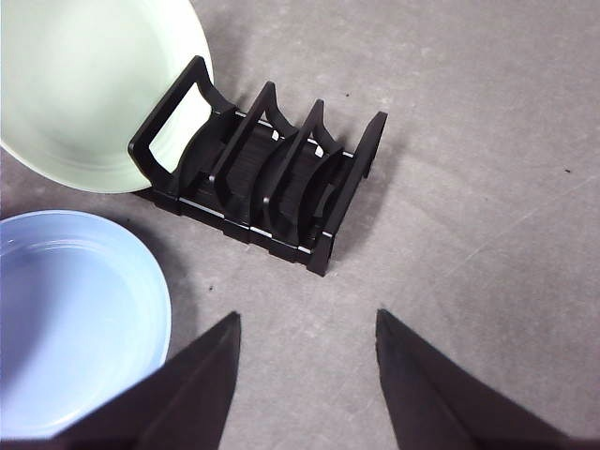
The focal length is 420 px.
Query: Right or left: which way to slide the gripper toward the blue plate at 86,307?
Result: left
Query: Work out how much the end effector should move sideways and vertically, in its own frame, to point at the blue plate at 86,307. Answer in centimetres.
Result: left by 17.3 centimetres / down by 10.8 centimetres
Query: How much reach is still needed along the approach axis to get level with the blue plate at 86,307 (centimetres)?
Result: 18.2 centimetres
